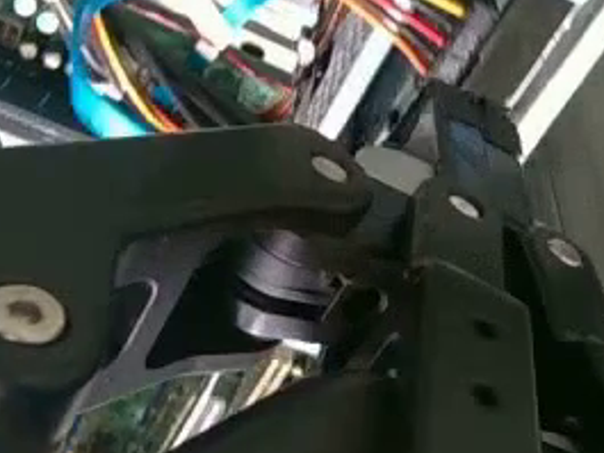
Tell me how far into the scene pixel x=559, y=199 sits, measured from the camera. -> around 31.8 cm
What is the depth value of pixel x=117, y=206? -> around 9.0 cm
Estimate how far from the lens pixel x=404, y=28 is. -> around 18.4 cm
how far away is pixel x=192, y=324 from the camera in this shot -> around 10.8 cm
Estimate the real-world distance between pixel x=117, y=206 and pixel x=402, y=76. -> around 12.2 cm
